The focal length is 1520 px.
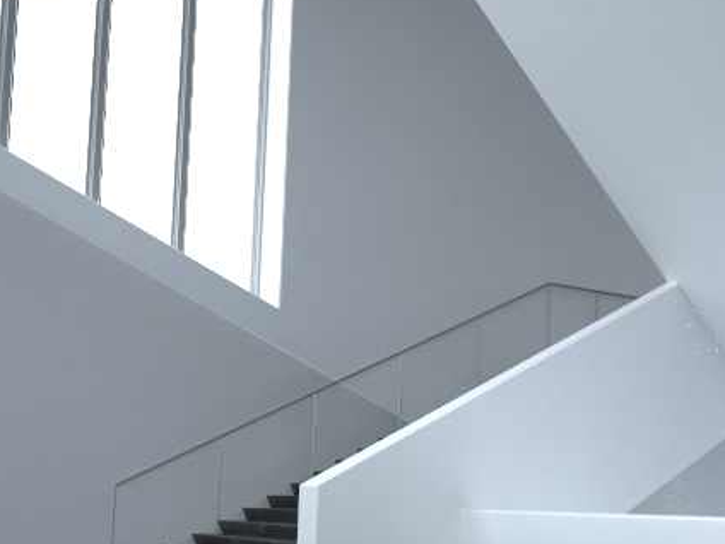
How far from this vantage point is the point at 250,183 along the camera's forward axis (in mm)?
21518

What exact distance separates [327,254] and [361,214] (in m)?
0.87

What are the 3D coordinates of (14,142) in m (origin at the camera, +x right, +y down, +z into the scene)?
(-4.30, -1.60, 19.39)

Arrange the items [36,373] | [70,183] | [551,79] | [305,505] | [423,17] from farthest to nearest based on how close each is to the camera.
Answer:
[423,17] → [70,183] → [36,373] → [551,79] → [305,505]

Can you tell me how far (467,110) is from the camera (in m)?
23.4

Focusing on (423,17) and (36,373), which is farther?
(423,17)

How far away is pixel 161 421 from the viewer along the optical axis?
64.2 ft

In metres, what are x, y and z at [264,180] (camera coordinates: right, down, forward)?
(-1.36, -1.28, 21.51)

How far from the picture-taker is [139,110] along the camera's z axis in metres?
20.5

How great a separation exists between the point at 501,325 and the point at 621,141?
28.0ft

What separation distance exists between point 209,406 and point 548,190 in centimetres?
727

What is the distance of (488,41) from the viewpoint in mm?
23818

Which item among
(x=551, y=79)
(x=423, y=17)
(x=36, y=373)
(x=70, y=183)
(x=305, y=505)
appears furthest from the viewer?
(x=423, y=17)

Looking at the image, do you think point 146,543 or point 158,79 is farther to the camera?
point 158,79

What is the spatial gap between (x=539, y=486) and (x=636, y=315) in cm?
258

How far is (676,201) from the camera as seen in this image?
15.3 m

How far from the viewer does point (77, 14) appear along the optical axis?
2010 cm

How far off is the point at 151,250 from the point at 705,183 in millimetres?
8031

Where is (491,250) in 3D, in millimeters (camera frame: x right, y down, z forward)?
(2005, -332, 23443)

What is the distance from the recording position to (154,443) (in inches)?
767

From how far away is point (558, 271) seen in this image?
2431cm

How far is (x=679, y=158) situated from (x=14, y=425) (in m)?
8.67

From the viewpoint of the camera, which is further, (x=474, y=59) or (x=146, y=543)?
(x=474, y=59)
